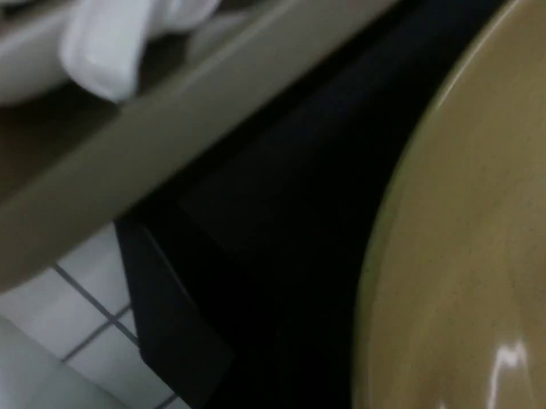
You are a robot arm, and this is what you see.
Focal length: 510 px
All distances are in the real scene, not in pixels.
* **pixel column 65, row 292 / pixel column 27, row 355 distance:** 3.1 centimeters
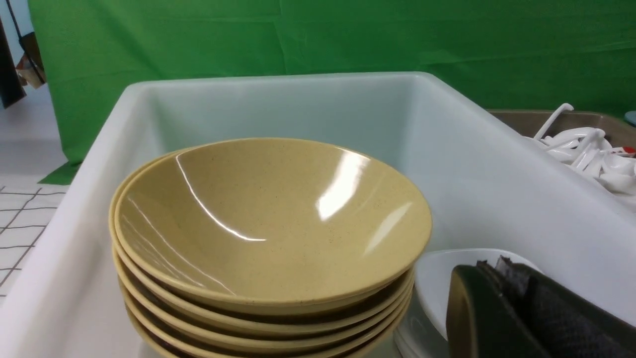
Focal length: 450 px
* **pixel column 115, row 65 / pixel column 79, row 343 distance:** 41.2 centimeters
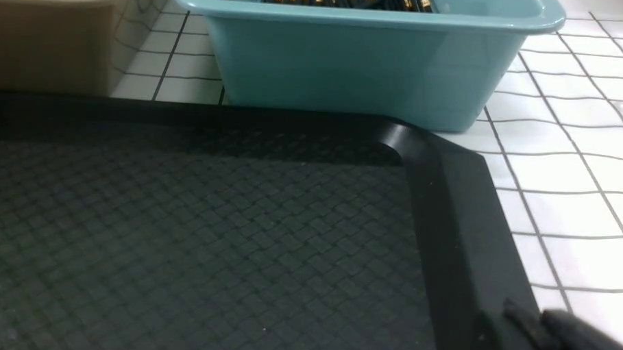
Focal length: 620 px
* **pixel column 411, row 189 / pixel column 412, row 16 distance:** 10.3 centimeters
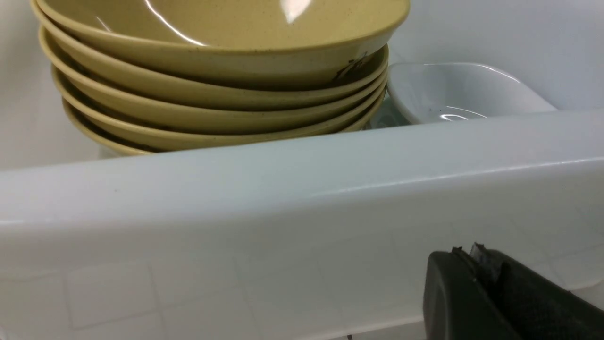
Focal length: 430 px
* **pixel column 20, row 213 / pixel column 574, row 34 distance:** 33.5 centimeters
